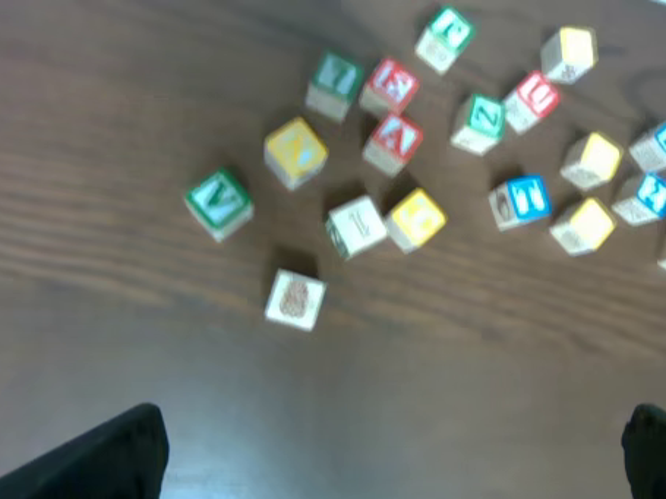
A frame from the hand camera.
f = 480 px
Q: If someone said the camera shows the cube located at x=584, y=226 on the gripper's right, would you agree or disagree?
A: agree
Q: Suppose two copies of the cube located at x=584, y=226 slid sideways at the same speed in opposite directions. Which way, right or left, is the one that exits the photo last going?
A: left
